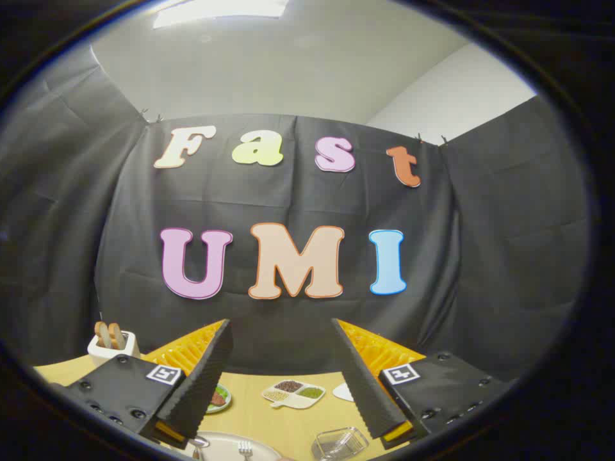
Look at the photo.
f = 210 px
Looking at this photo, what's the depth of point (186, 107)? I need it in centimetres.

214.7 centimetres, roughly.

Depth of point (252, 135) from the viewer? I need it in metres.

Looks like 0.951 metres.

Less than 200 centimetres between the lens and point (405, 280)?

yep

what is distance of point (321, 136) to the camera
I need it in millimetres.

The camera is 1016 millimetres from point (321, 136).

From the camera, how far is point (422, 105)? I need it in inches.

It's about 70.2 inches away.

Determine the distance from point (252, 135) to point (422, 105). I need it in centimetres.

Somewhere around 219.8 centimetres.

